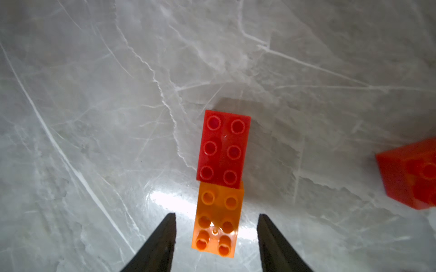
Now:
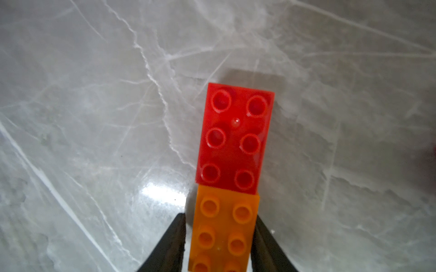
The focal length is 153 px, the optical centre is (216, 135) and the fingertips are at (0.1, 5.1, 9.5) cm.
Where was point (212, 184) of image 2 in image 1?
[208, 180]
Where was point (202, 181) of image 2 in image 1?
[201, 179]
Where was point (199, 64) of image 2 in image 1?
[200, 94]
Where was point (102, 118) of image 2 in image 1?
[127, 133]
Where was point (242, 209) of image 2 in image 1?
[231, 199]
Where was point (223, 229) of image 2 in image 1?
[217, 214]
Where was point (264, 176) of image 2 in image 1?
[249, 177]
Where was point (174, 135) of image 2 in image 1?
[181, 146]
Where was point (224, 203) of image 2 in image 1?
[217, 195]
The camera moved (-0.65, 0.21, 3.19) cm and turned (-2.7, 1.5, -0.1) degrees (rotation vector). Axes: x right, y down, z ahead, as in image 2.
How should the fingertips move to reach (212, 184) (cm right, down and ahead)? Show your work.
Same point in image 1: (208, 180)
Lens distortion: small
Corrected for the turn = (208, 180) rotated by (2.7, -1.5, 0.1) degrees = (204, 172)
Parallax in y = 172 − 184 = -12 px
Pixels from centre = 172 − 135 = 37 px
Depth = (focal length × move down − pixels from centre × move ahead) ÷ parallax = (153 × 0.21 − 37 × 3.19) ÷ (-12) = (32.13 − 118.03) ÷ (-12) = -85.9 ÷ (-12) = 7.2 cm
Right of the camera ≈ -0.2 cm
Down from the camera ≈ 2.1 cm
Offset = (right, down, depth) − fingertips = (-0.2, 2.1, 7.2) − (0.1, 5.1, 9.5) = (-0.3, -3.0, -2.3) cm
Between the fingers? no
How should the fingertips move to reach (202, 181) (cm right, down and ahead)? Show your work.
Same point in image 1: (201, 179)
Lens distortion: small, but non-square pixels can throw off triangulation
Estimated depth ≈ 7.6 cm
Right of the camera = (x − centre x) × depth ÷ focal length = (202 − 216) × 7.6 ÷ 153 = -0.7 cm
Down from the camera = (y − centre y) × depth ÷ focal length = (181 − 135) × 7.6 ÷ 153 = 2.3 cm
Offset = (right, down, depth) − fingertips = (-0.7, 2.3, 7.6) − (0.1, 5.1, 9.5) = (-0.8, -2.8, -1.9) cm
Between the fingers? no
